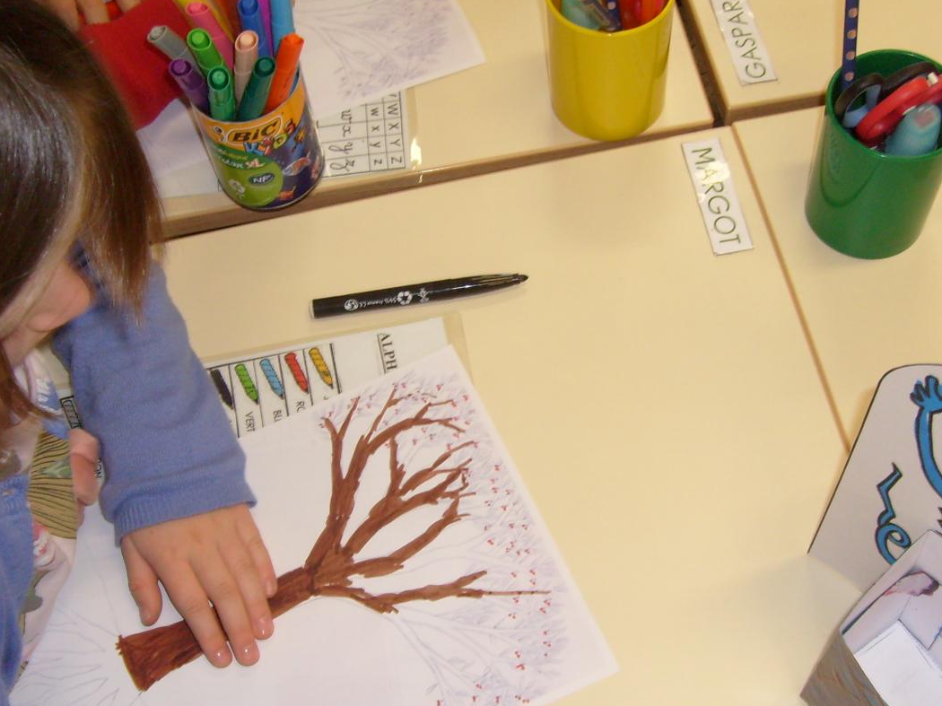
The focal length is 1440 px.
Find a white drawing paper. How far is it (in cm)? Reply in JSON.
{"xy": [339, 644], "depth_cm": 70.4}
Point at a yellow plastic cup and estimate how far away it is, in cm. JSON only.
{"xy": [605, 60], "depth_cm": 77.9}
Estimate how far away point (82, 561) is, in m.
0.74
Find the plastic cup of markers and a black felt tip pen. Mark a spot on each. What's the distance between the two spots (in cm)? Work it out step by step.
Plastic cup of markers: pixel (874, 178), depth: about 73.4 cm
Black felt tip pen: pixel (413, 292), depth: about 79.0 cm
Offset across the image: about 24.2 cm
Depth offset = 79.0 - 73.4 = 5.6 cm
Total distance = sqrt(offset across the image^2 + depth offset^2) = sqrt(24.2^2 + 5.6^2) = 24.8 cm
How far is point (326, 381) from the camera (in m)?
0.78
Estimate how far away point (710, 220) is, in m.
0.80
